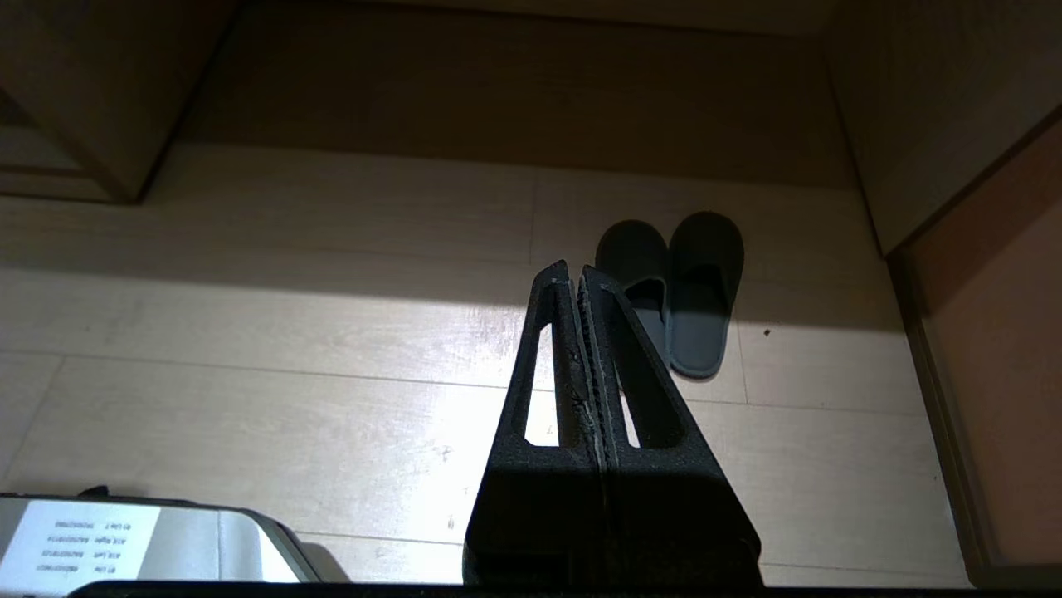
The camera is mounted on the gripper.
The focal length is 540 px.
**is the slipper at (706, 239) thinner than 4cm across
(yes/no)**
no

